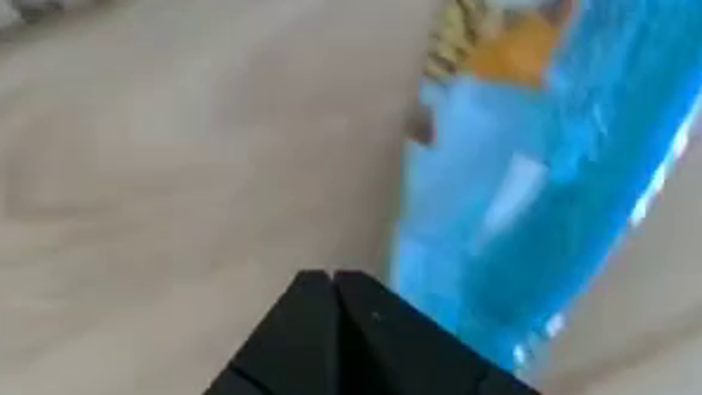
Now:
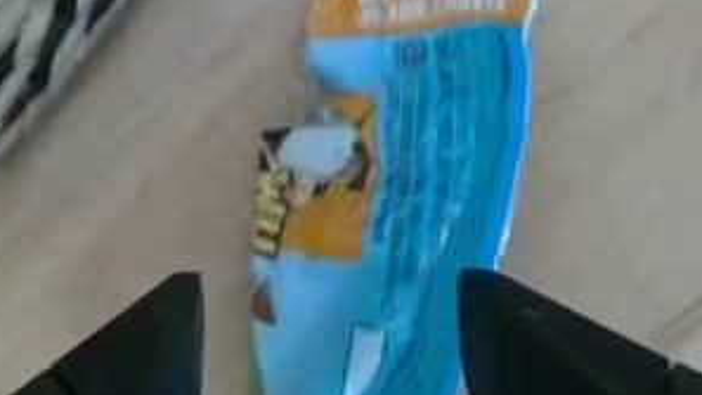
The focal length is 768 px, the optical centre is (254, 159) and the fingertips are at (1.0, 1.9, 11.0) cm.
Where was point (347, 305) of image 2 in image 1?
[515, 131]
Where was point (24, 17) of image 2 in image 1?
out of view
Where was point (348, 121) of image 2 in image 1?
out of view
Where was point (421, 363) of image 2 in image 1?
[574, 209]
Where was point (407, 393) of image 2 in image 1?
[549, 242]
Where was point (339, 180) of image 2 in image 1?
[534, 15]
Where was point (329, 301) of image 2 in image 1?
[497, 126]
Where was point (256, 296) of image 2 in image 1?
[414, 120]
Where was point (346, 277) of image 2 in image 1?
[521, 106]
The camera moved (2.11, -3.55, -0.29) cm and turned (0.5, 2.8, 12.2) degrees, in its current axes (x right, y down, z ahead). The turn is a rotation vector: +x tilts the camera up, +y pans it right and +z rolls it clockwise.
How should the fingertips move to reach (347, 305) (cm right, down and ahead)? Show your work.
In image 1: (515, 131)
Lens distortion: small
Without the rotation = (515, 131) rotated by (-0.5, -2.8, -12.2) degrees = (463, 88)
Shift in y = 88 - 305 = -217 px
Pixels from centre = 88 - 159 = -71 px
Depth = (focal length · move down - pixels from centre · move ahead) / shift = (768 · (-3.55) - (-71) · (-0.29)) / (-217) = (-2726.4 - 20.59) / (-217) = -2746.99 / (-217) = 12.7 cm
Right of the camera = (x - centre x) · depth / focal length = (347 - 254) · 12.7 / 768 = 1.5 cm
Down from the camera = (y - centre y) · depth / focal length = (305 - 159) · 12.7 / 768 = 2.4 cm
Offset = (right, down, depth) - fingertips = (1.5, 2.4, 12.7) - (1.0, 1.9, 11.0) = (0.5, 0.5, 1.7) cm
Between the fingers? maybe
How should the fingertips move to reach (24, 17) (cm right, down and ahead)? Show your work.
In image 1: out of view, so can't triangulate
Depth by eye ≈ 13.4 cm
Right of the camera = (x - centre x) · depth / focal length = (24 - 254) · 13.4 / 768 = -4.0 cm
Down from the camera = (y - centre y) · depth / focal length = (17 - 159) · 13.4 / 768 = -2.5 cm
Offset = (right, down, depth) - fingertips = (-4.0, -2.5, 13.4) - (1.0, 1.9, 11.0) = (-5.0, -4.4, 2.4) cm
Between the fingers? no
